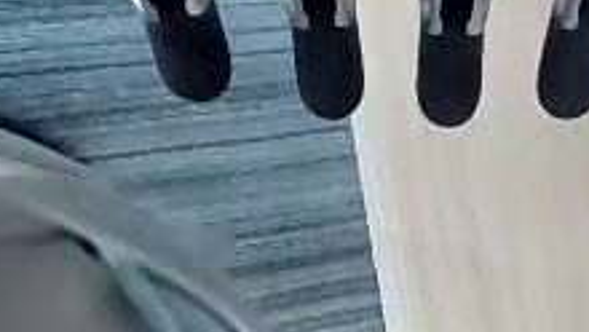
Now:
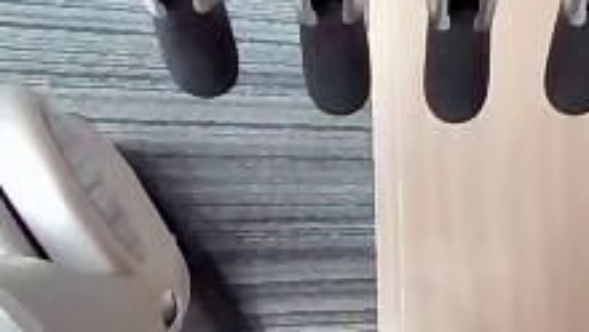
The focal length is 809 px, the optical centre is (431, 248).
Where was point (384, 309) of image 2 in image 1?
[388, 305]
